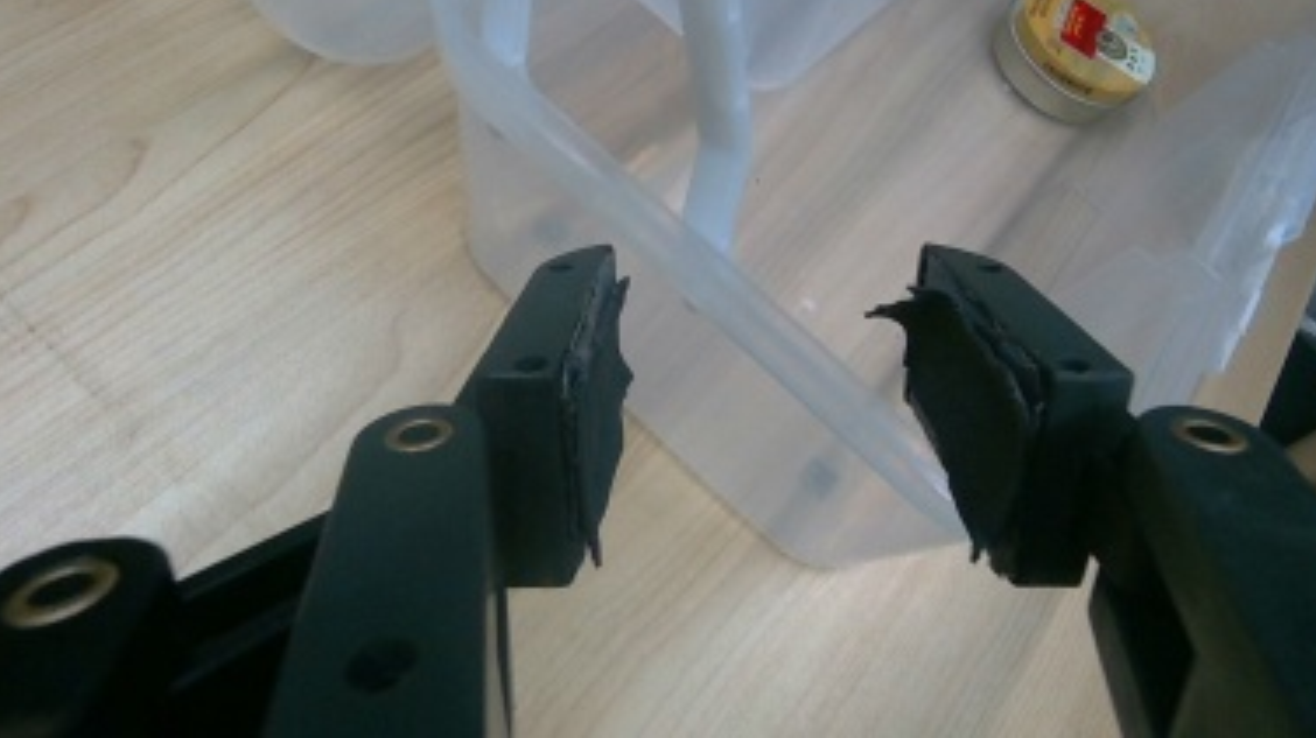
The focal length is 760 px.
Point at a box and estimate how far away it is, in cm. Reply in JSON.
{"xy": [1139, 208], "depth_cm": 30.6}
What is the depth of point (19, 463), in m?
0.191
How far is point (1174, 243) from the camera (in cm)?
24.2
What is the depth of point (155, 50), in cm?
24.5
